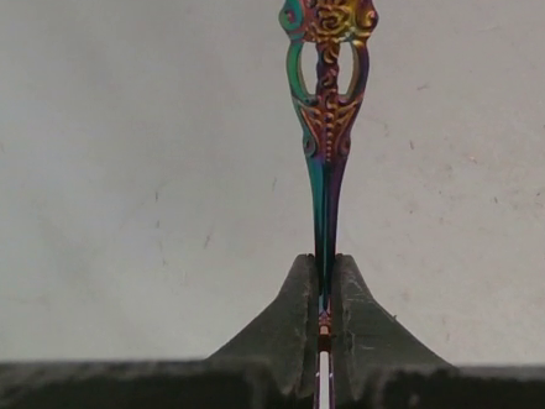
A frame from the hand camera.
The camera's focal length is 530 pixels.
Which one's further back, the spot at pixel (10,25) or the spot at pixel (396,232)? spot at pixel (10,25)
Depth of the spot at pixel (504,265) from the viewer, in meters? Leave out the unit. 0.32
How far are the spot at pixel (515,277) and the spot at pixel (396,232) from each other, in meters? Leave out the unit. 0.08
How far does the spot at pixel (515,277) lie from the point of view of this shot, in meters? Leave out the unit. 0.31
